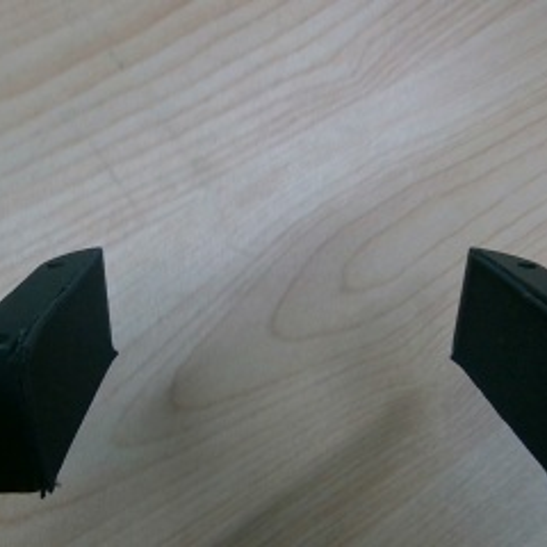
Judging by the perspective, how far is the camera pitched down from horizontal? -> Roughly 67°.
